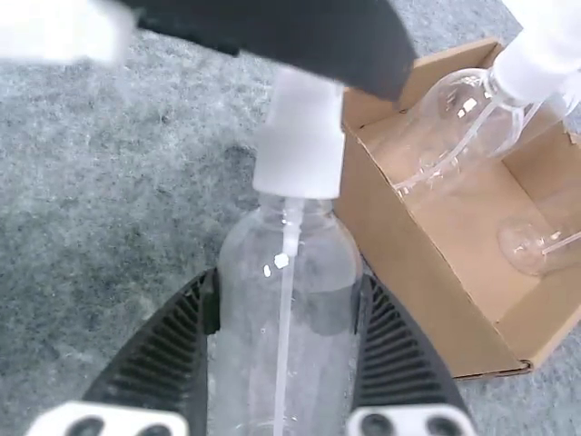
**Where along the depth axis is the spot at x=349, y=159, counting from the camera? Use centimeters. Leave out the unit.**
20.6

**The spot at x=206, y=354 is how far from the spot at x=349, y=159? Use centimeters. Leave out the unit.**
13.1

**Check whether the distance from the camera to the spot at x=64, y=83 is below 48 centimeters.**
yep

